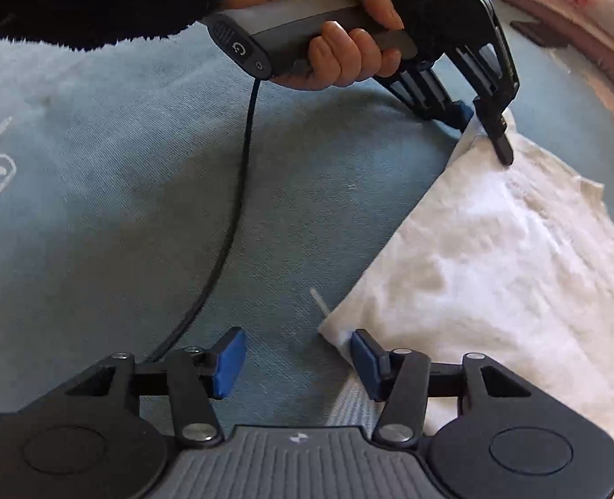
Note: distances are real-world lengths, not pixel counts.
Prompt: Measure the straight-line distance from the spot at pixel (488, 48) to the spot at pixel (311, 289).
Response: Straight-line distance, the spot at pixel (488, 48) to the spot at pixel (311, 289): 20.1 cm.

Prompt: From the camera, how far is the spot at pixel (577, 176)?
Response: The spot at pixel (577, 176) lies at roughly 23.1 cm from the camera.

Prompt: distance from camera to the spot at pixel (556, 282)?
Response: The camera's distance to the spot at pixel (556, 282) comes out to 17.9 cm.

